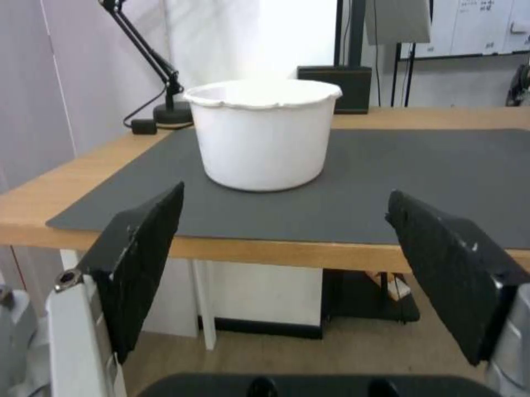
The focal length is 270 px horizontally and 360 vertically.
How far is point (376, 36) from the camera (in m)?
1.972
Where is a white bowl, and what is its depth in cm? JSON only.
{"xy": [264, 128], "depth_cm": 33.4}
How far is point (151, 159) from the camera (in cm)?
49.6
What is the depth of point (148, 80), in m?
0.913
